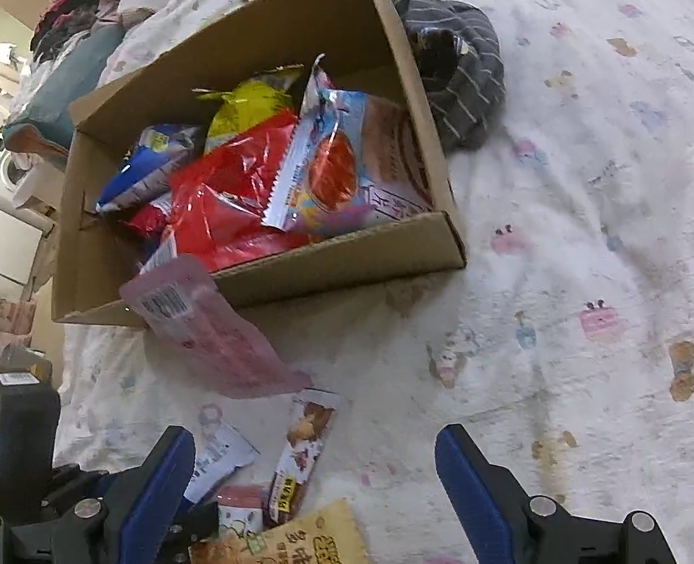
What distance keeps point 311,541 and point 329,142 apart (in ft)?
0.646

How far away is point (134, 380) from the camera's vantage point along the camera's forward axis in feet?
0.898

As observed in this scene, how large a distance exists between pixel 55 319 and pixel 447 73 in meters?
0.330

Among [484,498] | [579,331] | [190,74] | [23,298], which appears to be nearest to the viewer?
[484,498]

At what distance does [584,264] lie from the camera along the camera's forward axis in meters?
0.176

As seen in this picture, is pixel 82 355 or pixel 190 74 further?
pixel 82 355

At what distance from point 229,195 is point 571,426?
0.199 m

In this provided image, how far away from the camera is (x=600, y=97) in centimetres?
20.1

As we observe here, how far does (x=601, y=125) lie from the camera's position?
196mm

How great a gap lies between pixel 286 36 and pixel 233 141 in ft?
0.298

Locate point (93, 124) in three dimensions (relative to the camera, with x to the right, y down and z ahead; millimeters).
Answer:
(-220, -151, 266)

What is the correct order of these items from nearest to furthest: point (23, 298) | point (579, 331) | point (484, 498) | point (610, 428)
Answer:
1. point (484, 498)
2. point (610, 428)
3. point (579, 331)
4. point (23, 298)

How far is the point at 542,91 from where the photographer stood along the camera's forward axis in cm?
23.0

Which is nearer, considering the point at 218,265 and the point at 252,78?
the point at 218,265

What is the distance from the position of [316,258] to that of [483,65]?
17.7 centimetres

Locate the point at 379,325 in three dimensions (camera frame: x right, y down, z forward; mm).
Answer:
(18, 24, 212)

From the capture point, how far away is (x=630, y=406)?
131mm

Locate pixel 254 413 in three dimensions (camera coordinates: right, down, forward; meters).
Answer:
(-0.056, 0.081, 0.220)

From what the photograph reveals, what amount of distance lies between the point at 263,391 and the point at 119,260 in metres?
0.191

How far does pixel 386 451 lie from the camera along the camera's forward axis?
0.586 ft

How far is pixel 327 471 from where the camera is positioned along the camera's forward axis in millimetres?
186

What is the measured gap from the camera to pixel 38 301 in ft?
5.850
